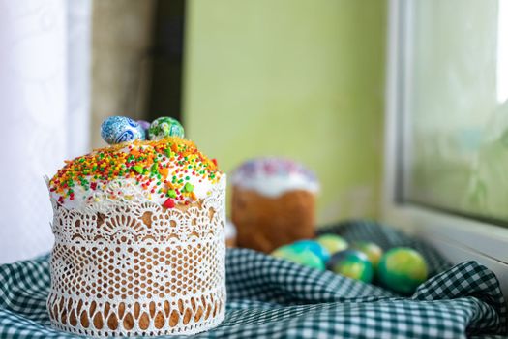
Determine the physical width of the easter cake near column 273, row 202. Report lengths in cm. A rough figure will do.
Around 10 cm
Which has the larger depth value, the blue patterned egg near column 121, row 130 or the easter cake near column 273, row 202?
The easter cake
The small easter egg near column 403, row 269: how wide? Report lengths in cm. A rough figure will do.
Around 5 cm
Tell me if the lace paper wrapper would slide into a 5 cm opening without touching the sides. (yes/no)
No
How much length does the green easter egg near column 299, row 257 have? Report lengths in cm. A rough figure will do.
Around 5 cm
